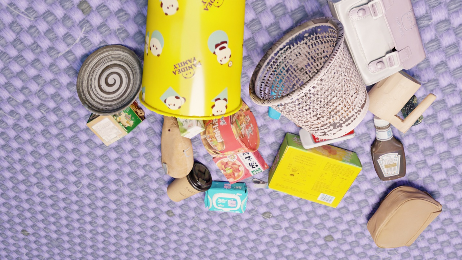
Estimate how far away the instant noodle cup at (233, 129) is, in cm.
84.5
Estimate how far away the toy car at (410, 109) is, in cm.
81.0
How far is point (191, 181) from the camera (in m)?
0.93
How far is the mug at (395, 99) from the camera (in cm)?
75.8
